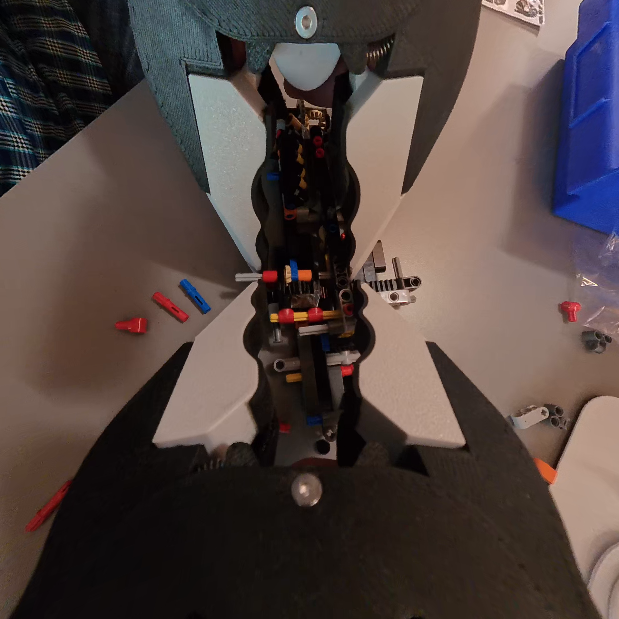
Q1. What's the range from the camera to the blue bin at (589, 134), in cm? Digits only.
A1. 18.5

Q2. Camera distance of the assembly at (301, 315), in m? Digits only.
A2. 0.144

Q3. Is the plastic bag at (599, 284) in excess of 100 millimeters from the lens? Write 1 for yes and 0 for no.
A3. 1

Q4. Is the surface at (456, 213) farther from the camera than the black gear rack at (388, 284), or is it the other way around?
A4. surface at (456, 213)

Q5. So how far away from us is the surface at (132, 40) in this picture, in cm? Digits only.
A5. 24.8

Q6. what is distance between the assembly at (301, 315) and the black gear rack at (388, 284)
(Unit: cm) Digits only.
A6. 6.0

